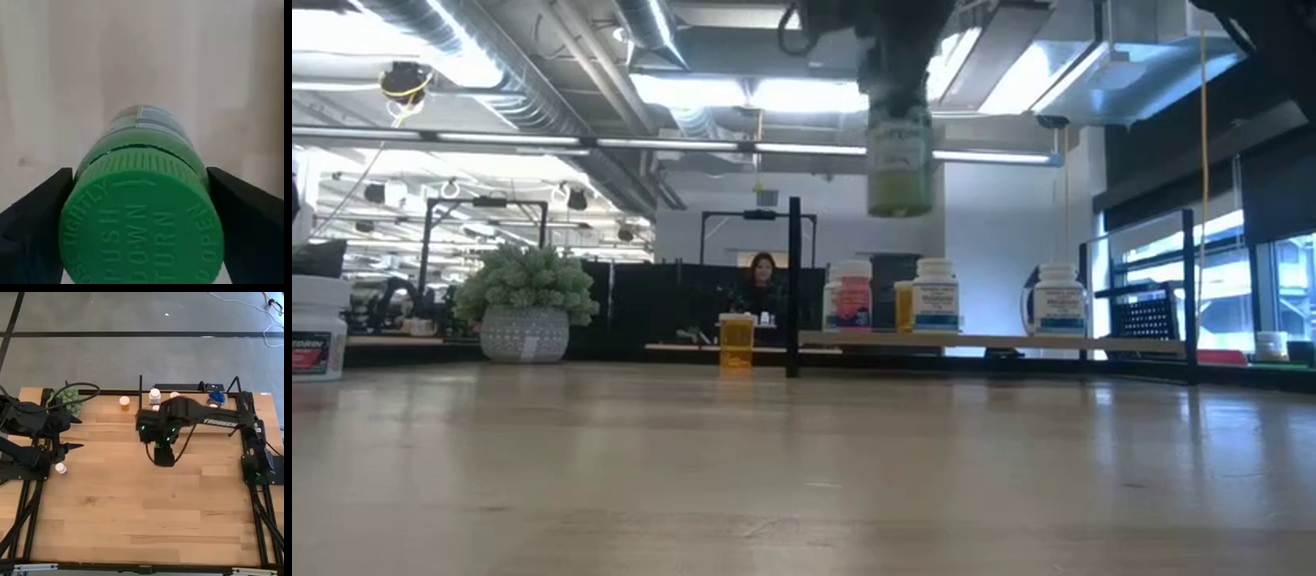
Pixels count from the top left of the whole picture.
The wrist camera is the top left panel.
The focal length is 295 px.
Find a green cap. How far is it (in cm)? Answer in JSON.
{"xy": [138, 223], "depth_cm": 7.5}
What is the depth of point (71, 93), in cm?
29.1
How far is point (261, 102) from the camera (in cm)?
28.2
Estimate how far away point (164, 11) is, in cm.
26.6
